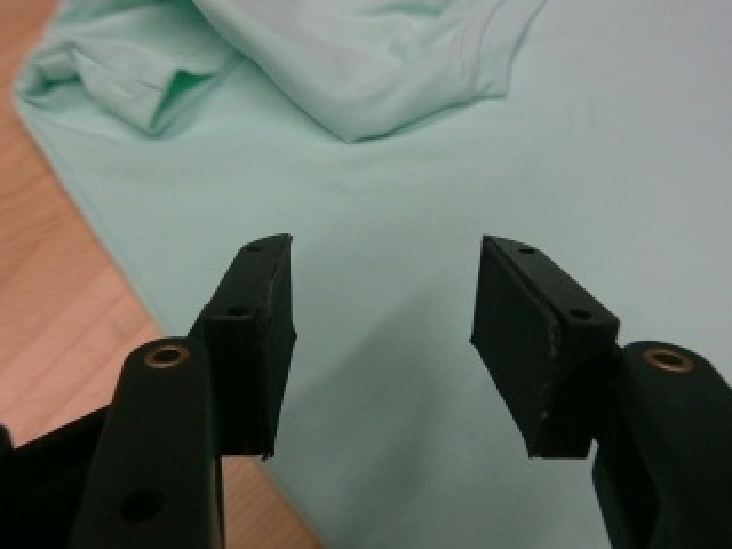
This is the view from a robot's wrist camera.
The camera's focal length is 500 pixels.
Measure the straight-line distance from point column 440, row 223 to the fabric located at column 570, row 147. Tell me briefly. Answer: About 2.1 inches, straight-line.
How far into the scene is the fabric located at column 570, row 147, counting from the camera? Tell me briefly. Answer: Close to 6.3 inches.
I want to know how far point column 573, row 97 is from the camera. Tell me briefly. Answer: 6.7 inches.
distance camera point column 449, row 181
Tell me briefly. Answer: It's roughly 6.1 inches from the lens.
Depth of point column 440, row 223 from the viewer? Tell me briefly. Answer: Approximately 5.8 inches.
